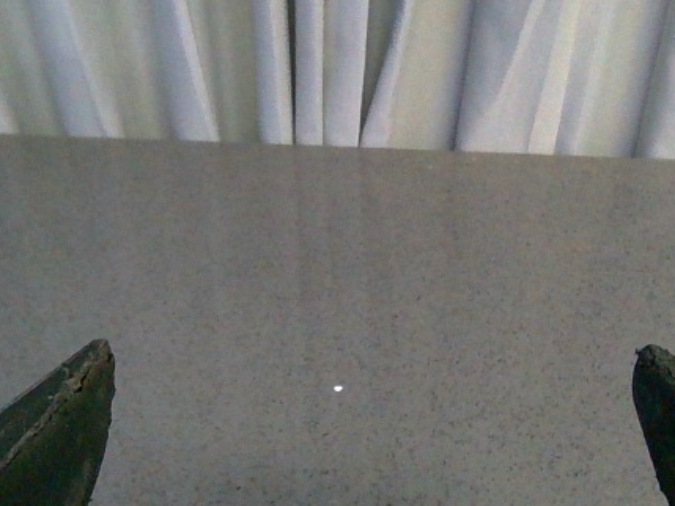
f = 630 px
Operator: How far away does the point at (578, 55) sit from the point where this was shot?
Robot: 58.9 centimetres.
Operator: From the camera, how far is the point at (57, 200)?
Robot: 60.2 centimetres.
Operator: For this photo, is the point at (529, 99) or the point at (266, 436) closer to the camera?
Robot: The point at (266, 436).
